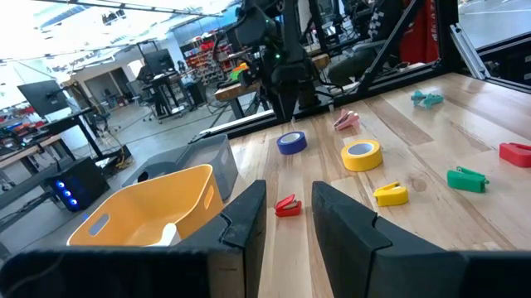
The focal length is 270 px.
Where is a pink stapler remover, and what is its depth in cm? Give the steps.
Position in the image: (349, 119)
Endpoints: (336, 121), (357, 115)
Size in the image = sqrt((357 - 336)^2 + (121 - 115)^2) = 22 px
Real size ≈ 4.8 cm
Depth = focal length * real size / size in the image = 270 * 4.8 / 22 = 58.9 cm
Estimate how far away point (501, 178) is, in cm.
31.6
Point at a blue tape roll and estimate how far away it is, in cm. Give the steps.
Position in the image: (292, 144)
Endpoints: (278, 146), (305, 139)
Size in the image = sqrt((305 - 278)^2 + (146 - 139)^2) = 28 px
Real size ≈ 6.0 cm
Depth = focal length * real size / size in the image = 270 * 6.0 / 28 = 57.9 cm
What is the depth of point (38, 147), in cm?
302.3
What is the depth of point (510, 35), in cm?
70.2
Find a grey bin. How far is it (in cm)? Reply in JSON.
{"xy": [158, 166], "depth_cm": 61.5}
